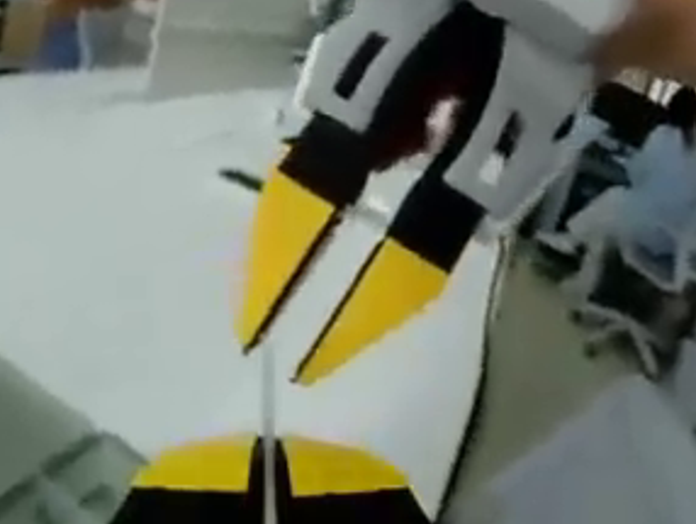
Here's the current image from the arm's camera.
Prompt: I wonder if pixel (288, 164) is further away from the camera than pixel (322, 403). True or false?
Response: False.

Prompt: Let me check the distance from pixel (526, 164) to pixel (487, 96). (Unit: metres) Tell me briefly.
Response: approx 0.024 metres

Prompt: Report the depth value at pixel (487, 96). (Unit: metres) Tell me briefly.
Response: Depth: 0.148 metres.

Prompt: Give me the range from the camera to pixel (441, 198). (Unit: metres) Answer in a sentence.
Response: I'd say 0.142 metres.

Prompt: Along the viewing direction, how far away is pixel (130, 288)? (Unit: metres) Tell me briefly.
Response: 0.454 metres from the camera.

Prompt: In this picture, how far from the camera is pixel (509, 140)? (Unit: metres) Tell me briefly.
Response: Approximately 0.147 metres.

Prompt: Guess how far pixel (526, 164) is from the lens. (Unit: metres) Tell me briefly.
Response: 0.144 metres or so.

